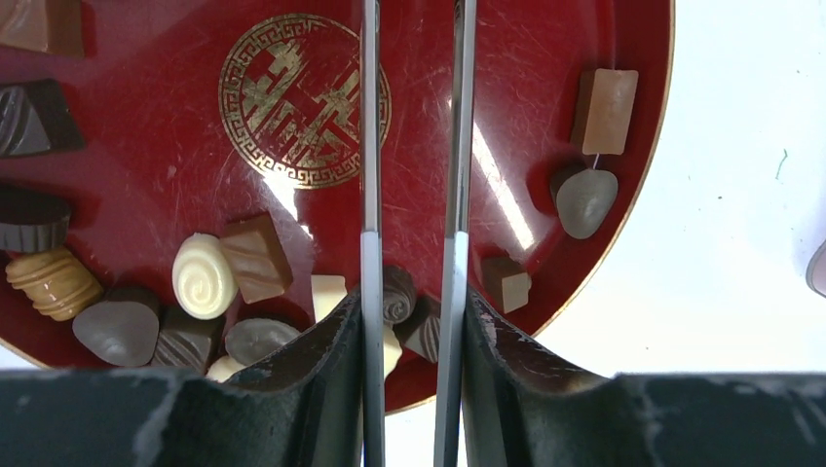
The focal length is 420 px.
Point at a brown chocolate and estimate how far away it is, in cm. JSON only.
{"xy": [250, 243], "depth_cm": 17.6}
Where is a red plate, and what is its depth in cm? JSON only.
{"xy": [202, 133], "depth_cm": 17.3}
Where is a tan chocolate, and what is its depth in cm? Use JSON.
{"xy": [61, 287], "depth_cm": 17.1}
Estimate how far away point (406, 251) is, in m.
0.207
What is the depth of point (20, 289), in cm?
17.2
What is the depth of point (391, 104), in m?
0.182
